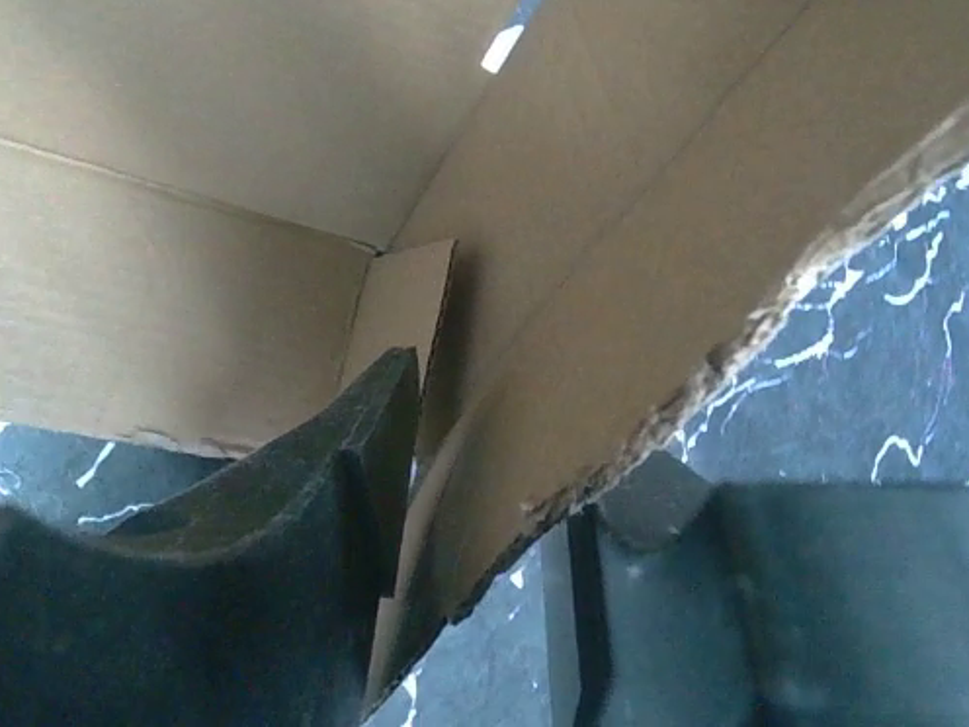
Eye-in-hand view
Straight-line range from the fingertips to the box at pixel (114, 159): 10.2 cm.
